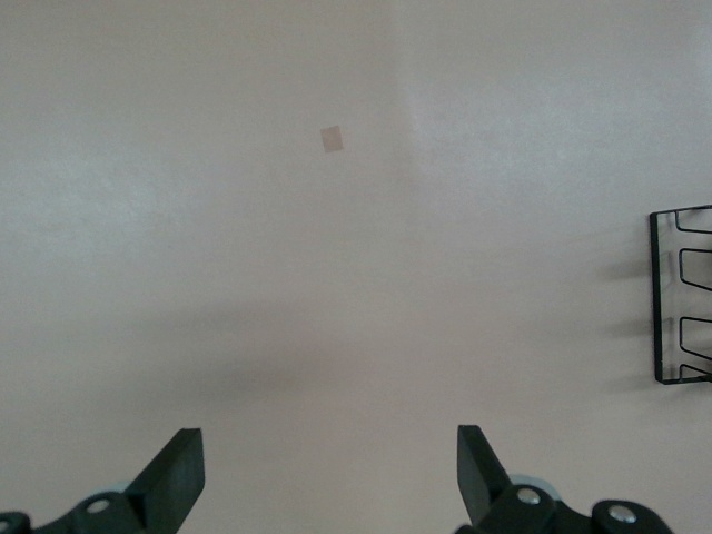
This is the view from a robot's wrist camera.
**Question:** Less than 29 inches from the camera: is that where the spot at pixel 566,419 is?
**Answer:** yes

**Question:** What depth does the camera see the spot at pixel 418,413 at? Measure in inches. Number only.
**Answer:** 23.0

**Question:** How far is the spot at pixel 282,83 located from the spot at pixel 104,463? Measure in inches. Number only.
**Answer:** 22.6

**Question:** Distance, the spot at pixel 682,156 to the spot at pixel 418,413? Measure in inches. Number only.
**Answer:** 18.4

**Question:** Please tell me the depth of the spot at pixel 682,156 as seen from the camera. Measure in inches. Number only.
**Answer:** 21.0

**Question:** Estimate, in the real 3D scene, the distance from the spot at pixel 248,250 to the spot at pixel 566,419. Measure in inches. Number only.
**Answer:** 19.0

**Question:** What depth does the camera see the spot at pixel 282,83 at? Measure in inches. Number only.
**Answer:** 21.1

